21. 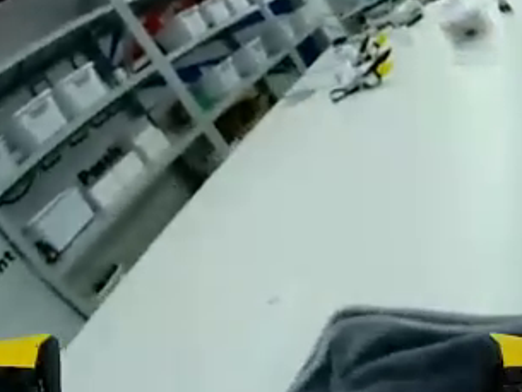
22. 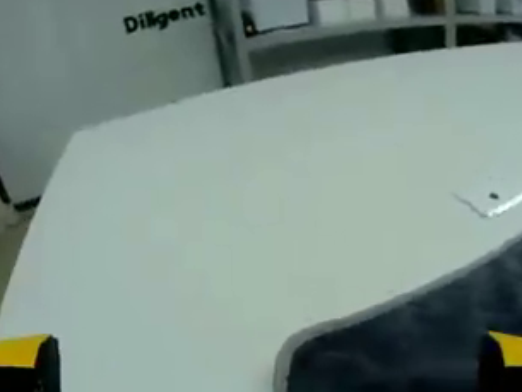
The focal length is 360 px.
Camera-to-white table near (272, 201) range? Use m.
0.36
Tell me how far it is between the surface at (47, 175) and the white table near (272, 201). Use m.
2.34
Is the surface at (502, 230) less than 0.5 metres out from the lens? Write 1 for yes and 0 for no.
1
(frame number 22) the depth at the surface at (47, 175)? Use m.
2.18
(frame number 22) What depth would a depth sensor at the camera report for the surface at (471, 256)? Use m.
0.25
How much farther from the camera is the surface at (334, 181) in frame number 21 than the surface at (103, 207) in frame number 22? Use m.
0.31
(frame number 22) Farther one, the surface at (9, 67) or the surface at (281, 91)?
surface at (9, 67)
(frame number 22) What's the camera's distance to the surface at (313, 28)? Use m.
1.93
